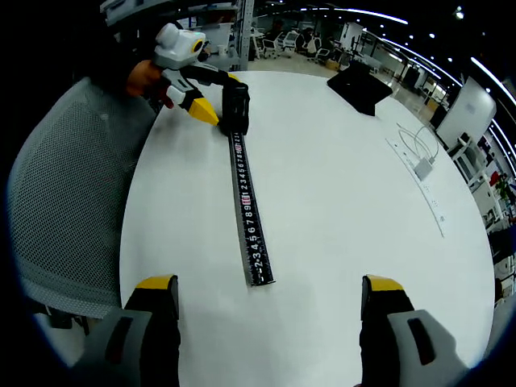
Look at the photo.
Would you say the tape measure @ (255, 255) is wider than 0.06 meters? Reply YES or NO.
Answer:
NO.
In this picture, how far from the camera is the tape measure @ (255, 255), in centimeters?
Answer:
17.2
